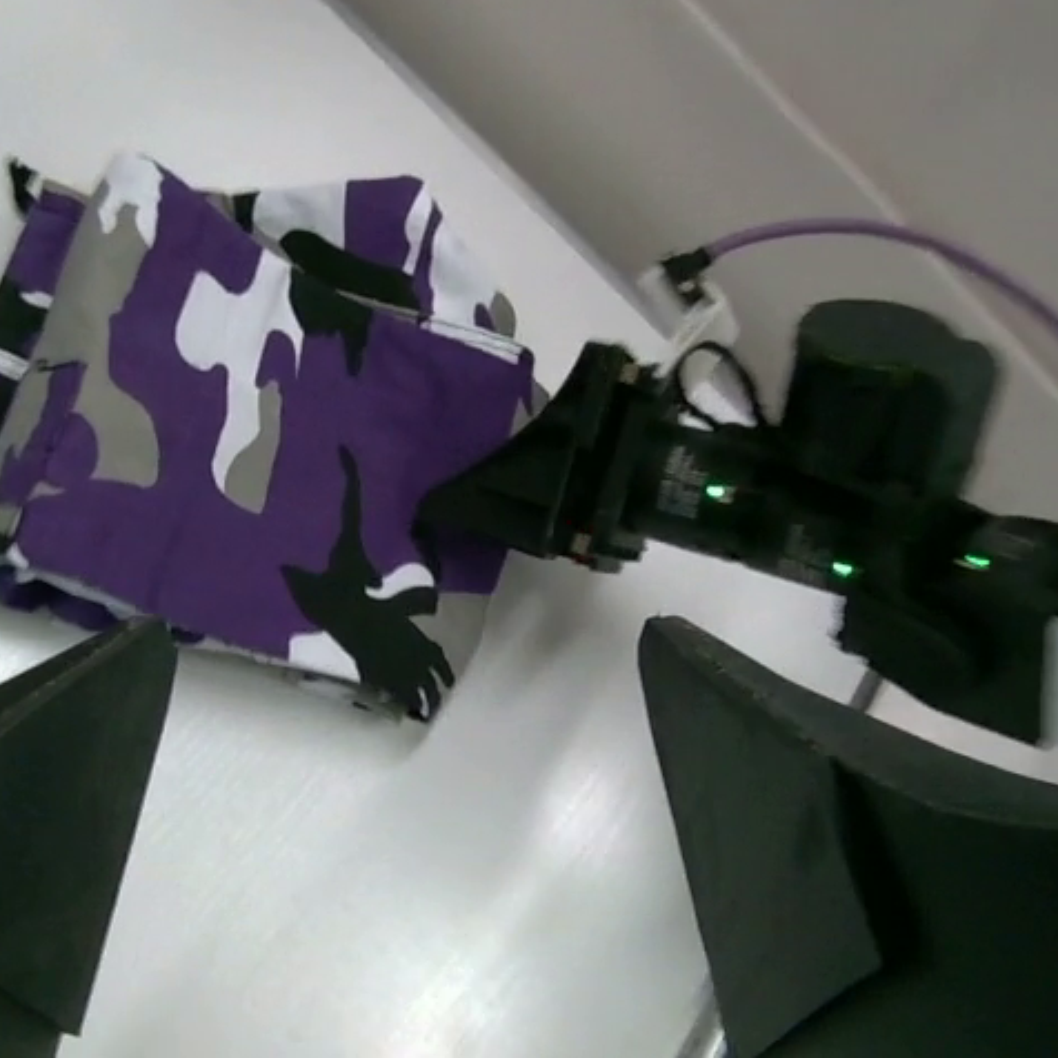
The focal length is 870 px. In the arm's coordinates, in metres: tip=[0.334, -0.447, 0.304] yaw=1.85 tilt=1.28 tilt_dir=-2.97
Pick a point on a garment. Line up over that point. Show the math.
Garment: pixel (223, 441)
Where the gripper would land: (205, 782)
Gap right in the image ≈ -0.013 m, ignoring height (the point only appears right of the landing spot because of the viewpoint)
Gap up in the image ≈ 0.142 m
Image right, in the arm's axes = (cos(yaw), sin(yaw)) = (cos(1.85), sin(1.85)) = (-0.276, 0.961)
Image up, in the arm's axes = (-sin(yaw), cos(yaw)) = (-0.961, -0.276)
Move = gap right × image right + gap up × image up = -0.013 × (-0.276, 0.961) + 0.142 × (-0.961, -0.276) = (-0.133, -0.052) m
Target = tip + move = (0.334, -0.447) + (-0.133, -0.052) = (0.201, -0.499) m
Distance to move = √((-0.133)² + (-0.052)²) = 0.143 m
Lined up before moving (within 0.02 m)? 0.143 ≥ 0.02, so no
